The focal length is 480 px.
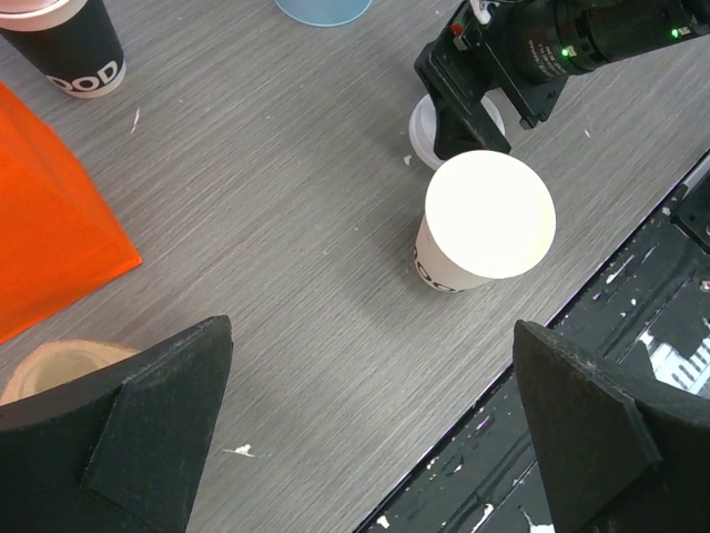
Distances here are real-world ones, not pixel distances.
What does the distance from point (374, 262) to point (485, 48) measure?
0.186 metres

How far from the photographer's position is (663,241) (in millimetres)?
435

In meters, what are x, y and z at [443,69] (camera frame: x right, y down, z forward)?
(0.057, -0.126, 0.304)

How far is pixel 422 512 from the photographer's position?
1.183ft

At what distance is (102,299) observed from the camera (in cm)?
38.6

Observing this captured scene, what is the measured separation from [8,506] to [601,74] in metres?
0.561

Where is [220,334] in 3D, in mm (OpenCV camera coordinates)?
(-39, 20, 141)

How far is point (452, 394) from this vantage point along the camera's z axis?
0.386 m

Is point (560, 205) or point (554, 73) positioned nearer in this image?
point (554, 73)

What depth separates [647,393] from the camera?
0.269 ft

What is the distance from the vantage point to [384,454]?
1.215 feet

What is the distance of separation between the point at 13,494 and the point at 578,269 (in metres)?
0.436

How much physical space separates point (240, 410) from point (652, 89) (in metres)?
0.507

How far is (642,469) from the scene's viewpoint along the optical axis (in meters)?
0.074

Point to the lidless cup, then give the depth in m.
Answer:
(486, 217), 0.308 m

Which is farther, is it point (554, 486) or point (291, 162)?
point (291, 162)

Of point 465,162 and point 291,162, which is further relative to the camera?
point 291,162

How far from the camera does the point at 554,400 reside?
4.40 inches
